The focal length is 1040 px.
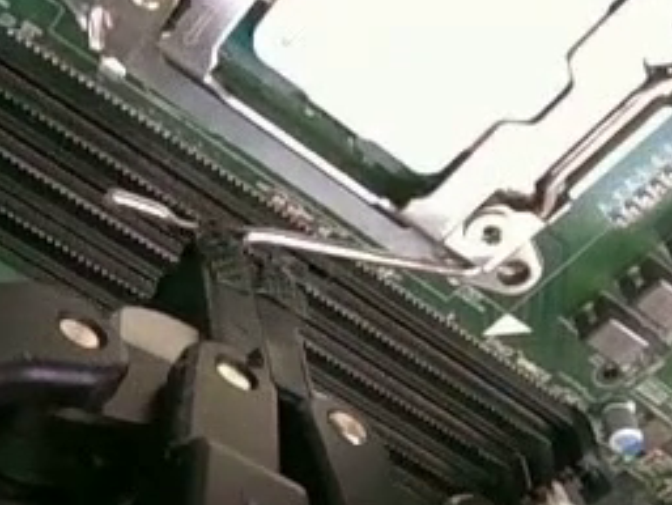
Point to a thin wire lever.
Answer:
(304,242)

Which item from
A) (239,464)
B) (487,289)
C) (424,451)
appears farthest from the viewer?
(424,451)

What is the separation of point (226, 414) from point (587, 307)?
10.6cm

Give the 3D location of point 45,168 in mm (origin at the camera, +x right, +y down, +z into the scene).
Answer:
(-50, -15, 175)

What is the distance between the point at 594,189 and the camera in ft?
0.61

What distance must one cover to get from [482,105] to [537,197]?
21mm

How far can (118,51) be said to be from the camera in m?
0.16

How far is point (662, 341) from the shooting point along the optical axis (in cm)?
20.4

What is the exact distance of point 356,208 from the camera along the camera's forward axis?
183 mm

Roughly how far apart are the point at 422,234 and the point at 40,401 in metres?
0.10

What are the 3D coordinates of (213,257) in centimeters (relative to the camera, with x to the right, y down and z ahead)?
(-1.8, 0.1, 14.7)

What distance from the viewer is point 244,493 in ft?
0.30

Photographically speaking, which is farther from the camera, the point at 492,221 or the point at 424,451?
the point at 424,451

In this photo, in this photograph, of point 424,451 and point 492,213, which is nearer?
point 492,213

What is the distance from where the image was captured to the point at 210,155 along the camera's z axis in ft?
0.58

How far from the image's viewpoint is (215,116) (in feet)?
0.56

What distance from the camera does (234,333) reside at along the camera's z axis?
132mm

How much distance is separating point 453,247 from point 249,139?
4.0cm
